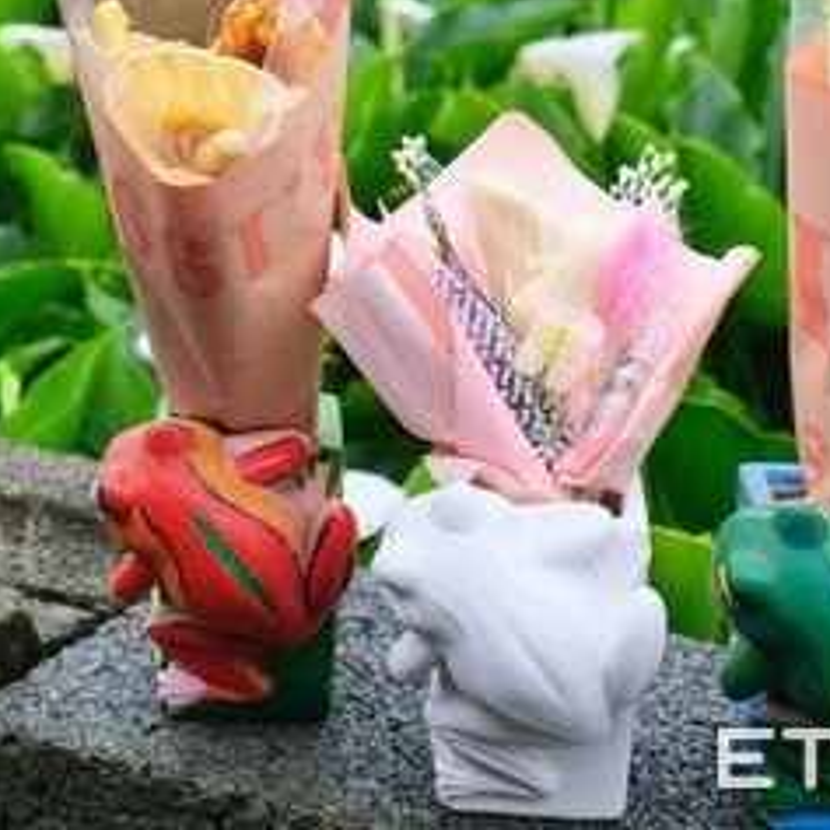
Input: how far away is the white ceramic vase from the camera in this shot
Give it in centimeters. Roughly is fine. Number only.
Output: 100
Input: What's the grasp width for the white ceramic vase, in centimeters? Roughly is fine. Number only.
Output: 9
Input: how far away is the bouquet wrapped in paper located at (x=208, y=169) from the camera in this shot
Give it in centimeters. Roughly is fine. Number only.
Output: 103
